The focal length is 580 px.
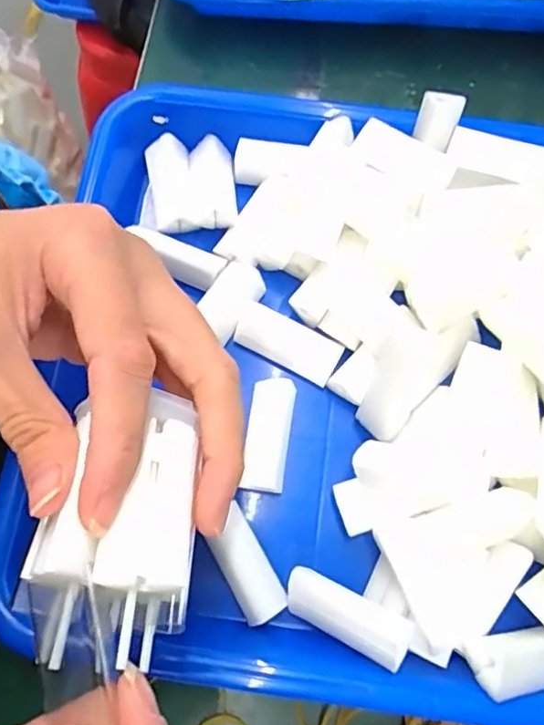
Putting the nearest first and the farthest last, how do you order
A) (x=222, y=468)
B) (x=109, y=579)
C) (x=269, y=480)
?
(x=109, y=579)
(x=222, y=468)
(x=269, y=480)

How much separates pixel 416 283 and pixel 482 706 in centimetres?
15.5

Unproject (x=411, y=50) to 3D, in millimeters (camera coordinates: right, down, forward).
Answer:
(76, -172, 328)

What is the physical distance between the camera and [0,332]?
159 mm

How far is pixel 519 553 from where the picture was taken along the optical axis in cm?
21.5

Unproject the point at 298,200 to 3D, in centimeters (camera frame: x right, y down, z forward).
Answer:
(1.1, -7.3, 26.4)

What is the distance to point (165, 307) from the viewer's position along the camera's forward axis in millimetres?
173

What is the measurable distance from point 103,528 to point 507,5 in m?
0.321

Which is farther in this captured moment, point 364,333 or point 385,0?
point 385,0

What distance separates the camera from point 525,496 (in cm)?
21.0

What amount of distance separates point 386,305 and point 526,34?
20.2 cm

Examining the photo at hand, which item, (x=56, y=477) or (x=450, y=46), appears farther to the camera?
(x=450, y=46)

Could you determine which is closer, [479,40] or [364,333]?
[364,333]

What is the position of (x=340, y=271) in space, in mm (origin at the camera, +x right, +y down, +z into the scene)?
(29, -39, 249)

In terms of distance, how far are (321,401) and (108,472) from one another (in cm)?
12.6

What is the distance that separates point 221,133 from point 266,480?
16.7 centimetres

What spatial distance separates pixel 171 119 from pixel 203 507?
0.654ft

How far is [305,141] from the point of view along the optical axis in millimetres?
279

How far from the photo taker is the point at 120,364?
146 millimetres

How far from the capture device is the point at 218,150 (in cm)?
28.2

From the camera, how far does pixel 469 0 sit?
0.303 m

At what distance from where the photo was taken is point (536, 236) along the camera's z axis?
9.15 inches

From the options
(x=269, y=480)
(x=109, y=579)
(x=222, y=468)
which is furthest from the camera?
(x=269, y=480)
